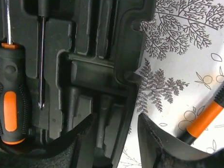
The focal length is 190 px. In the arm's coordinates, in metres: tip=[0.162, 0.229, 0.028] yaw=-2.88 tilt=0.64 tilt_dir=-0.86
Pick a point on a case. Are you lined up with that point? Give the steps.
Case: pixel (82, 35)
Going straight down, the gripper lands at: (118, 116)
Error right in the picture ~ -0.028 m
Error up in the picture ~ 0.063 m
Picture right, in the arm's axes = (cos(yaw), sin(yaw)) = (cos(-2.88), sin(-2.88)) = (-0.966, -0.259)
Picture up, in the arm's axes = (-sin(yaw), cos(yaw)) = (0.259, -0.966)
Move = error right * picture right + error up * picture up = -0.028 * (-0.966, -0.259) + 0.063 * (0.259, -0.966) = (0.043, -0.054) m
Goal = tip + move = (0.162, 0.229) + (0.043, -0.054) = (0.205, 0.175) m
Length of the move = sqrt(0.043**2 + (-0.054)**2) = 0.069 m
Lined up (within 0.02 m)? 0.069 >= 0.02, so no
